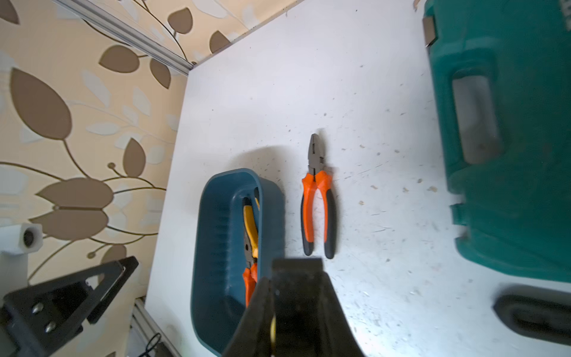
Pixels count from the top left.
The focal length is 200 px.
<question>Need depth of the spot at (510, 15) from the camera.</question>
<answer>About 6.1 inches.</answer>
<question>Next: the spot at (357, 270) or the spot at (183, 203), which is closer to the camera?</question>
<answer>That's the spot at (357, 270).</answer>
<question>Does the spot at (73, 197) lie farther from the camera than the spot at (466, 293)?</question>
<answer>Yes.</answer>
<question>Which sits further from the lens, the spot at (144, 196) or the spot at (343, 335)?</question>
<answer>The spot at (144, 196) is deeper.</answer>
